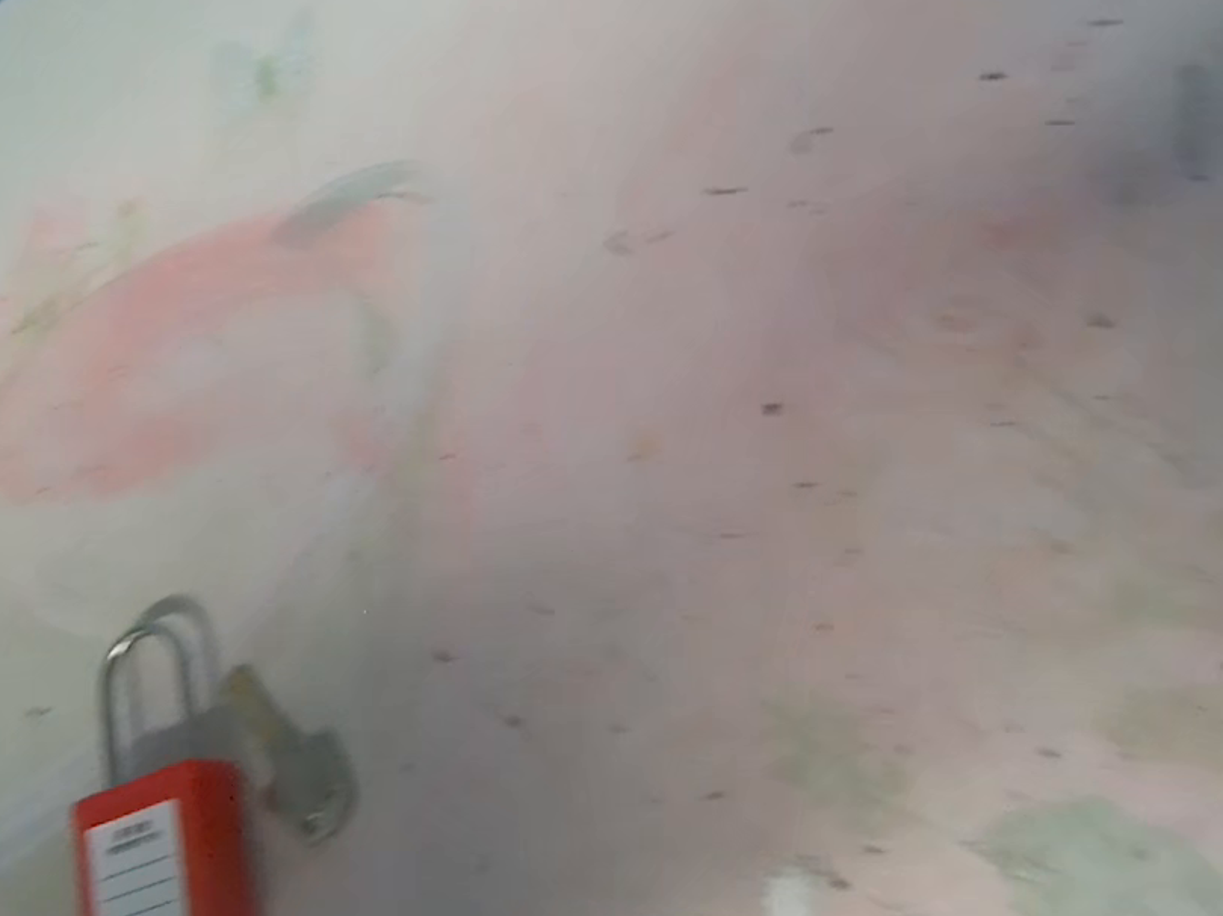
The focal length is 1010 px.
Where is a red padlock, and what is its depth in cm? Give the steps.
Pixel: (156, 835)
Edge pixels: (77, 802), (241, 781)
Span in pixels = sqrt((241 - 77)^2 + (802 - 781)^2) = 165 px
Physical span ≈ 4.2 cm
Distance from the camera = focal length * physical span / span in pixels = 1010 * 4.2 / 165 = 25.7 cm
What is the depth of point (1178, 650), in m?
0.207
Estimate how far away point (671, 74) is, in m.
0.286
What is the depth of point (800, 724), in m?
0.229
